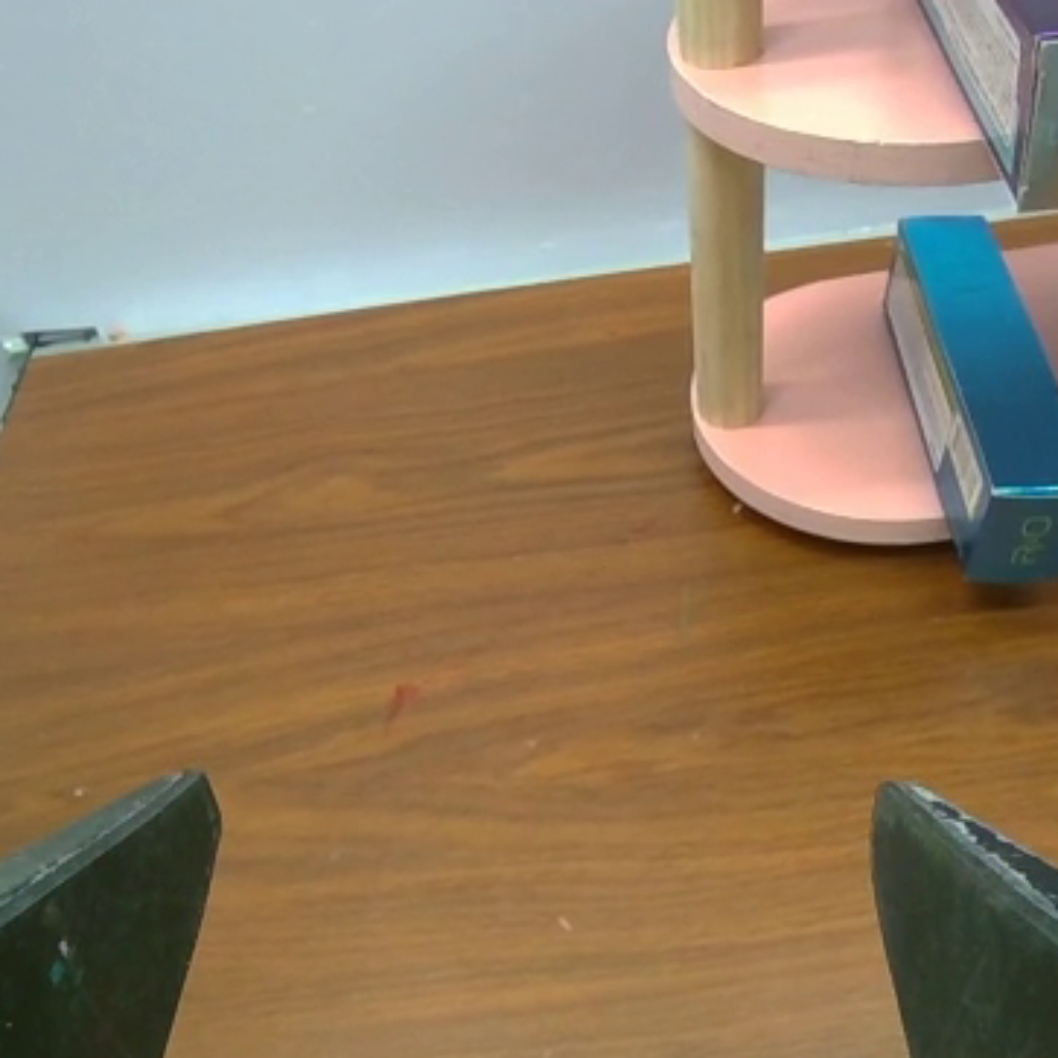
### In a right-to-left scan of the image, is the blue toothpaste carton seen at x=1006, y=453 met before or after the midpoint?
before

### If I flick the blue toothpaste carton seen at x=1006, y=453 sideways toward whichever left-or-right border of the image is farthest, does it go right or left?
left

